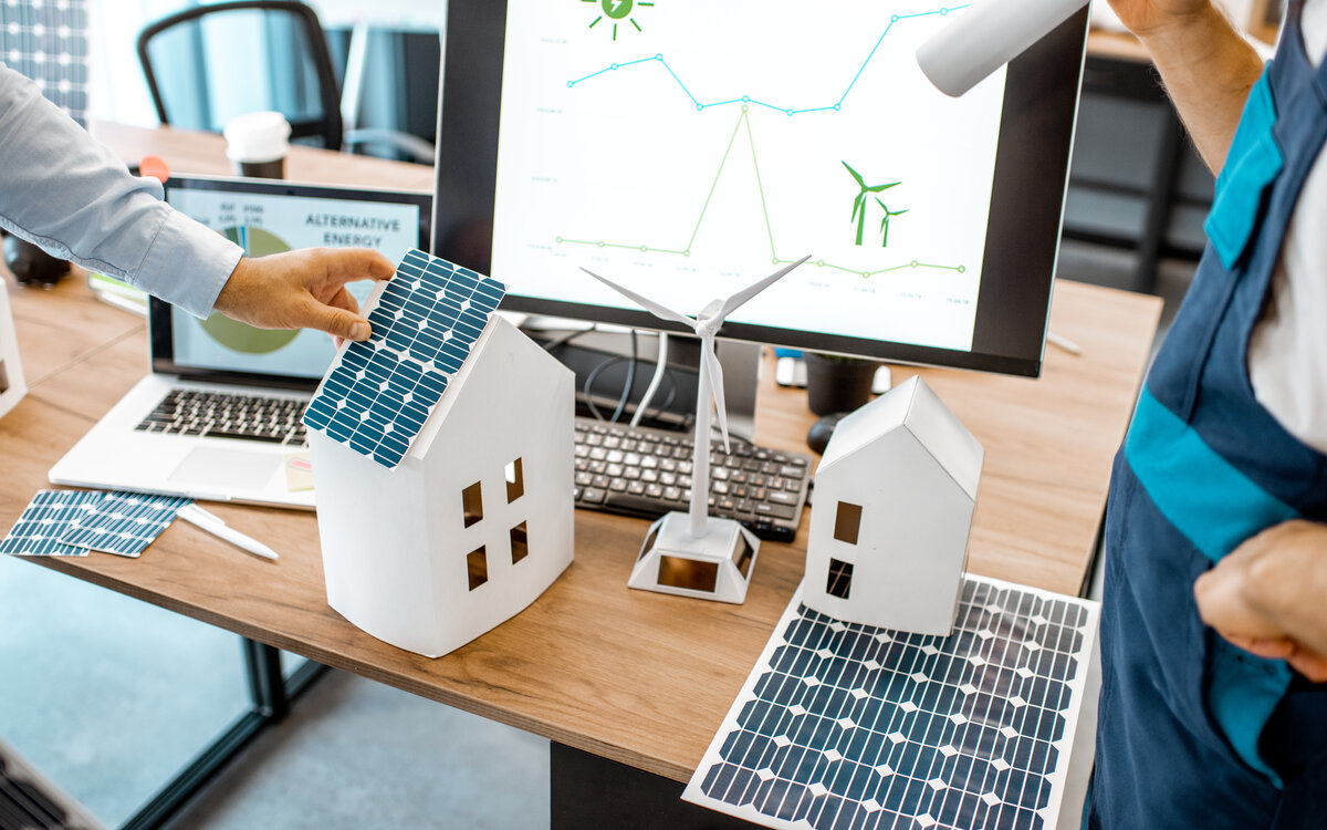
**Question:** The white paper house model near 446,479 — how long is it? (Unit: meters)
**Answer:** 0.31

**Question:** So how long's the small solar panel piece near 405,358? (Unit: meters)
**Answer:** 0.17

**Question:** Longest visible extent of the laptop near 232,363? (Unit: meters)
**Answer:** 0.38

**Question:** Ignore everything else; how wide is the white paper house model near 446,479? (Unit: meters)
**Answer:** 0.21

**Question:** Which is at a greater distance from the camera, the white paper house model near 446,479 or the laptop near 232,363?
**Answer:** laptop

